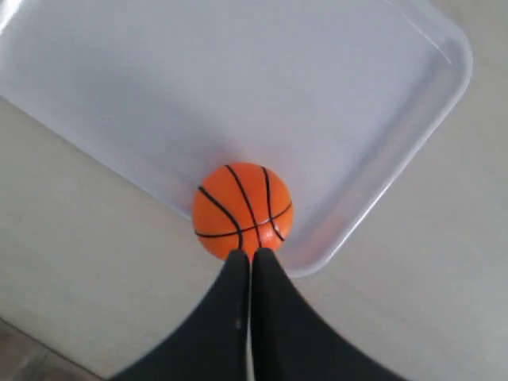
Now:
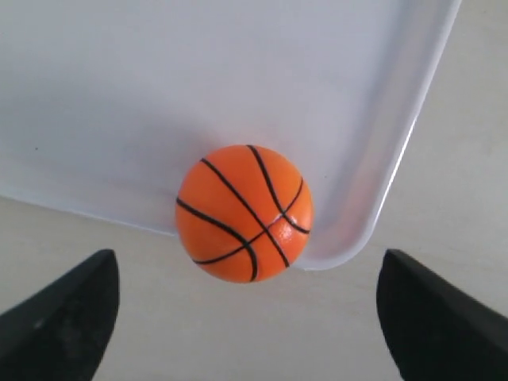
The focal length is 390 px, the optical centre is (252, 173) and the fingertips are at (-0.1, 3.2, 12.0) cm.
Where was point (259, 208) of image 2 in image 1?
[257, 210]
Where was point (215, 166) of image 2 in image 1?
[235, 173]
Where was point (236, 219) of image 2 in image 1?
[238, 213]
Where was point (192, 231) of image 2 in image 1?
[204, 211]
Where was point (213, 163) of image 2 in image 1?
[235, 170]
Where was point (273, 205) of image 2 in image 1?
[266, 211]
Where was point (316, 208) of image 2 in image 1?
[293, 227]
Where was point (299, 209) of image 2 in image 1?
[282, 222]
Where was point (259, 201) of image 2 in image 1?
[258, 206]
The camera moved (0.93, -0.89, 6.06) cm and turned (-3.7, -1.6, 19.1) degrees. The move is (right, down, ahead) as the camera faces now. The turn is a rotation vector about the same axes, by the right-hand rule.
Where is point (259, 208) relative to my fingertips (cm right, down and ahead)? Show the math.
Match in image 1: (257, 210)
Lens distortion: small
Corrected for the turn = (257, 210) rotated by (3.7, 1.6, -19.1) degrees = (275, 180)
Disparity in y = 180 - 208 = -28 px
Pixels from centre = 180 - 173 = 7 px
Depth = (focal length * move down - pixels from centre * move ahead) / disparity = (390 * (-0.89) - 7 * 6.06) / (-28) = (-347.1 - 42.42) / (-28) = -389.52 / (-28) = 13.9 cm
Right of the camera = (x - centre x) * depth / focal length = (259 - 252) * 13.9 / 390 = 0.2 cm
Down from the camera = (y - centre y) * depth / focal length = (208 - 173) * 13.9 / 390 = 1.2 cm
From the fingertips = (right, down, depth) - fingertips = (0.2, 1.2, 13.9) - (-0.1, 3.2, 12.0) = (0.3, -2.0, 1.9) cm
Between the fingers? no
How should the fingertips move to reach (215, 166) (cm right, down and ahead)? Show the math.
Match in image 1: (235, 173)
Lens distortion: small
Corrected for the turn = (235, 173) rotated by (3.7, 1.6, -19.1) degrees = (242, 152)
Disparity in x = 242 - 215 = 27 px
Pixels from centre = 242 - 252 = -10 px
Depth = (focal length * move right - pixels from centre * move ahead) / disparity = (390 * 0.93 - (-10) * 6.06) / 27 = (362.7 - (-60.6)) / 27 = 423.3 / 27 = 15.7 cm
Right of the camera = (x - centre x) * depth / focal length = (215 - 252) * 15.7 / 390 = -1.5 cm
Down from the camera = (y - centre y) * depth / focal length = (166 - 173) * 15.7 / 390 = -0.3 cm
From the fingertips = (right, down, depth) - fingertips = (-1.5, -0.3, 15.7) - (-0.1, 3.2, 12.0) = (-1.4, -3.5, 3.7) cm
Between the fingers? no
